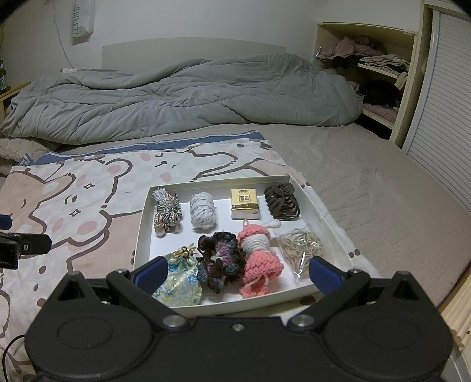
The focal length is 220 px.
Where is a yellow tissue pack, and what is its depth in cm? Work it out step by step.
Location: (244, 204)
Endpoints: (231, 204), (258, 204)
Size in the image = 258 − 231 = 27 px
True size ≈ 5.3 cm
Distance = focal length × true size ÷ size in the image = 220 × 5.3 ÷ 27 = 43.2 cm
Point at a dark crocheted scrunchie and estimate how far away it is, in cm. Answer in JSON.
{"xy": [220, 261], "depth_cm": 27.9}
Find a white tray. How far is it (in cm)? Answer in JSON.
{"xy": [142, 223], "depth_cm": 35.9}
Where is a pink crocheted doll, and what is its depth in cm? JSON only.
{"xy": [259, 261], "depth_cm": 29.3}
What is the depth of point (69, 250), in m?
0.326
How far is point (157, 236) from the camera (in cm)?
38.7
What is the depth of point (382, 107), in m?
0.970
